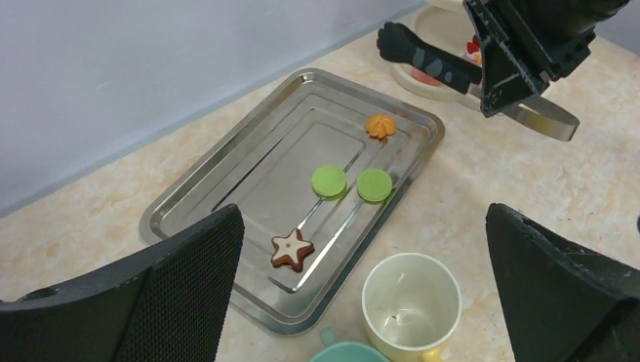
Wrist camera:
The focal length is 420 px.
The camera is separated from point 181,2 by 21.9 inches.
The depth of point 607,43 is 25.2 inches.
The depth of point 212,149 is 23.3 inches.
The segment joining point 637,251 and point 212,149 has a length of 21.1 inches.
